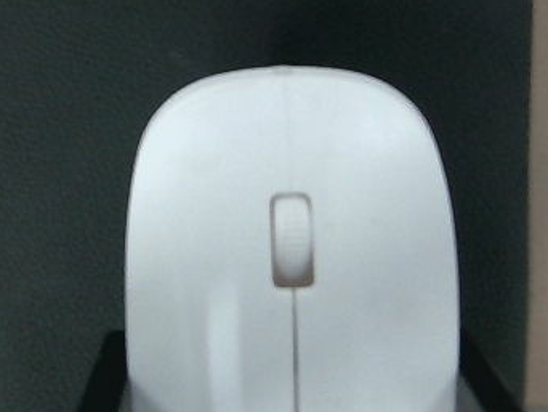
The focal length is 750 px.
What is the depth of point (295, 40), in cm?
16.7
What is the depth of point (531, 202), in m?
0.172
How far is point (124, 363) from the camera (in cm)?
13.9
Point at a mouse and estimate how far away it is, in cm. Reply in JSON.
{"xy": [292, 249], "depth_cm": 13.8}
